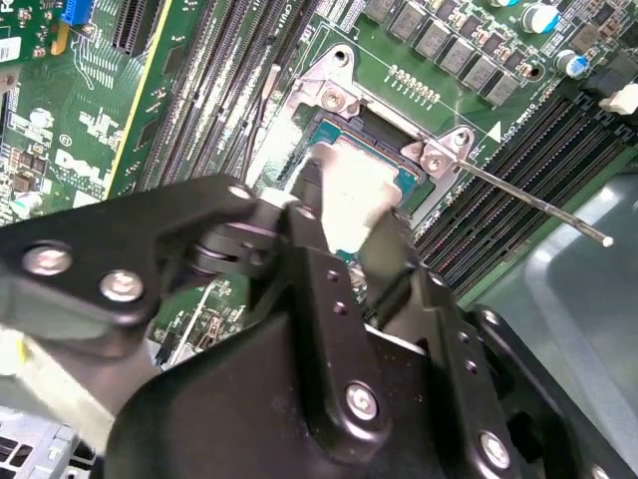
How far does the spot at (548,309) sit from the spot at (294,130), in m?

0.127

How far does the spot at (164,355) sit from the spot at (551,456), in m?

0.200

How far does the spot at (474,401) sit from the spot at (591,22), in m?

0.131

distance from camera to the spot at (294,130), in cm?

15.6

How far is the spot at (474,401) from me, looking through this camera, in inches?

3.0

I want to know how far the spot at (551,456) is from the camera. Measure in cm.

8.3

